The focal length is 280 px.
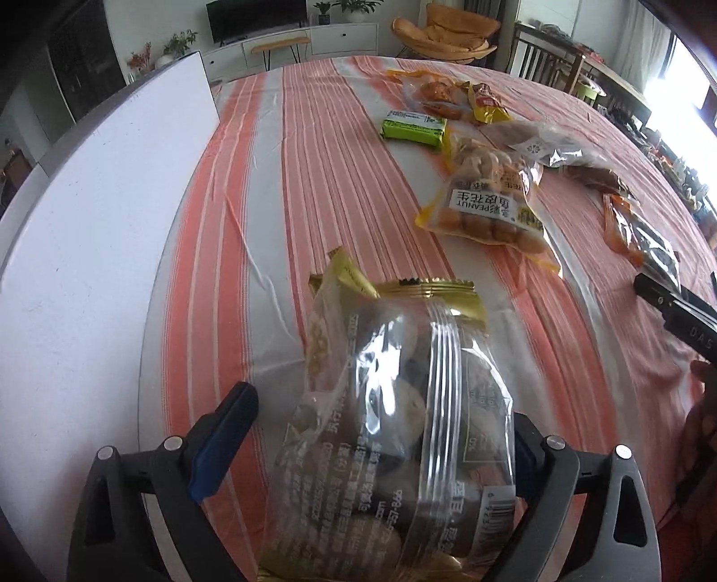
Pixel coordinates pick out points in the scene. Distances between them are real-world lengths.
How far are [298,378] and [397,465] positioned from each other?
68 millimetres

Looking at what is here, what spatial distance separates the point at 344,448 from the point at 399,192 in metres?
0.156

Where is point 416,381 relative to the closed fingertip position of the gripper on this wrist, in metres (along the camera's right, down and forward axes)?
(0.016, -0.015, -0.056)

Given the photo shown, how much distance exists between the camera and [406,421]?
0.224 ft

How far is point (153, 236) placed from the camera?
0.136m

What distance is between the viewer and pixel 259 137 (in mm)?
207

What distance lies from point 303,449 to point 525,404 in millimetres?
105

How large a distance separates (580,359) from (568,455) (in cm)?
9.0

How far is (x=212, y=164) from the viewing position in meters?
0.191

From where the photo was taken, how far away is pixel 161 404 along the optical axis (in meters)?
0.108

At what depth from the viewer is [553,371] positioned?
0.118 metres

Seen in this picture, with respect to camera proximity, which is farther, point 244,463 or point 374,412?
point 244,463

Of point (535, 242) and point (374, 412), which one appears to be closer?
point (374, 412)

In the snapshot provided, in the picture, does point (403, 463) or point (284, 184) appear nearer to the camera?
point (403, 463)

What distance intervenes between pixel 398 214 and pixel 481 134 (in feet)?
0.520

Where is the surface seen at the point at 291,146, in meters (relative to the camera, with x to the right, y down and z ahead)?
(-0.059, -0.136, 0.196)

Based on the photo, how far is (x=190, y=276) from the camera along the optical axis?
141 millimetres

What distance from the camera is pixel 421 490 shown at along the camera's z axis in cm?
5.7

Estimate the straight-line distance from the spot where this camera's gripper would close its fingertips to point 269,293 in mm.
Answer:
64

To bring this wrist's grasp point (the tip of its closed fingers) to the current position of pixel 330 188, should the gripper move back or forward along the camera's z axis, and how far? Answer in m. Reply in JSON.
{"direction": "forward", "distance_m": 0.039}

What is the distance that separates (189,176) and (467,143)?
0.227m

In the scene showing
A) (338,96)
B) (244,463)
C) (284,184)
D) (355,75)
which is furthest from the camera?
(355,75)

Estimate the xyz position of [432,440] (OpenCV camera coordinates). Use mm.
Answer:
(19, 35, 65)

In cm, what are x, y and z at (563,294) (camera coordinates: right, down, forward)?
(12.5, -0.9, 13.8)

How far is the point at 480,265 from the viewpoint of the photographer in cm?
14.5

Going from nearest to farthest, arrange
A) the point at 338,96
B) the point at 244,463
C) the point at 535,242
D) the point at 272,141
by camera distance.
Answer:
the point at 244,463 < the point at 535,242 < the point at 272,141 < the point at 338,96

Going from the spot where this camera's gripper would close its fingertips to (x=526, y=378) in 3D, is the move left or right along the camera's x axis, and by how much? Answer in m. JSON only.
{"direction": "right", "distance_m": 0.082}
